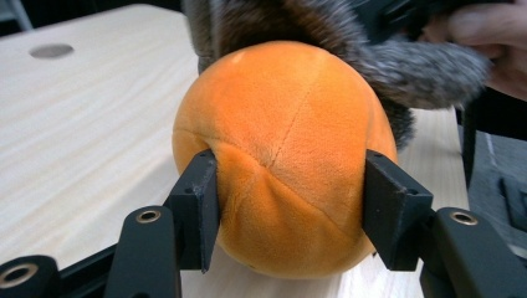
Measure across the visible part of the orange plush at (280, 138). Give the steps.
Actual span ≈ 8.6 cm
Edges: (234, 54), (351, 266)
Apparent span = √((351 − 234)² + (266 − 54)²) = 242 px
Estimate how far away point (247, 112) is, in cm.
8.9
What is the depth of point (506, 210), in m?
1.10
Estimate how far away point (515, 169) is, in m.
1.29
